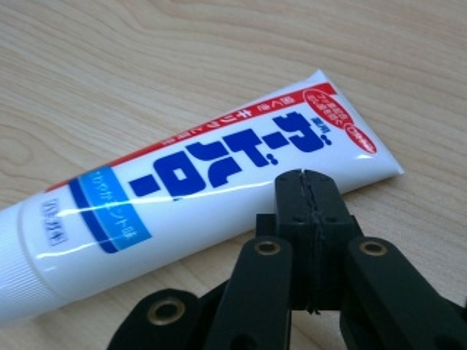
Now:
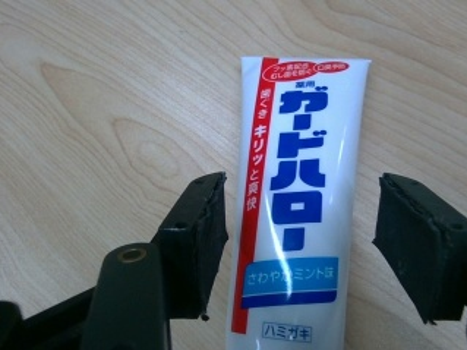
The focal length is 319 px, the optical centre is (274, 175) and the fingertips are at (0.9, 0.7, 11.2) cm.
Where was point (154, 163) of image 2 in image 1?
[6, 155]
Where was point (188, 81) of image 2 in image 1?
[43, 80]
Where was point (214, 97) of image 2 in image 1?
[68, 89]
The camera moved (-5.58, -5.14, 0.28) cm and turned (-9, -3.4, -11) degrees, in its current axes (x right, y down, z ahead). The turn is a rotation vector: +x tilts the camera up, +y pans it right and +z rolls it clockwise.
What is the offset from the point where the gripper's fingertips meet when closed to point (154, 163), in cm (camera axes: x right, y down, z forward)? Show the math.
In image 1: (6, 155)
Lens distortion: small
With the camera's turn undone = (6, 155) rotated by (9, 3.4, 11) degrees = (42, 57)
Disparity in x = 42 − 154 = -112 px
Pixels from centre = 42 − 274 = -232 px
Depth = (focal length × move right − pixels from centre × move ahead) ÷ disparity = (319 × (-5.58) − (-232) × 0.28) ÷ (-112) = (-1780.02 − (-64.96)) ÷ (-112) = -1715.06 ÷ (-112) = 15.3 cm
Right of the camera = (x − centre x) × depth ÷ focal length = (154 − 274) × 15.3 ÷ 319 = -5.8 cm
Down from the camera = (y − centre y) × depth ÷ focal length = (163 − 175) × 15.3 ÷ 319 = -0.6 cm
From the fingertips = (right, down, depth) − fingertips = (-5.8, -0.6, 15.3) − (0.9, 0.7, 11.2) = (-6.7, -1.3, 4.1) cm
Between the fingers? no
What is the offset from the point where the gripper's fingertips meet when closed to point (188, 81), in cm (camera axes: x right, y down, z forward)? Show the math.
In image 1: (43, 80)
Lens distortion: small
With the camera's turn undone = (43, 80) rotated by (9, 3.4, 11) degrees = (83, -16)
Disparity in x = 83 − 188 = -105 px
Pixels from centre = 83 − 274 = -191 px
Depth = (focal length × move right − pixels from centre × move ahead) ÷ disparity = (319 × (-5.58) − (-191) × 0.28) ÷ (-105) = (-1780.02 − (-53.48)) ÷ (-105) = -1726.54 ÷ (-105) = 16.4 cm
Right of the camera = (x − centre x) × depth ÷ focal length = (188 − 274) × 16.4 ÷ 319 = -4.4 cm
Down from the camera = (y − centre y) × depth ÷ focal length = (81 − 175) × 16.4 ÷ 319 = -4.8 cm
From the fingertips = (right, down, depth) − fingertips = (-4.4, -4.8, 16.4) − (0.9, 0.7, 11.2) = (-5.3, -5.5, 5.2) cm
Between the fingers? no
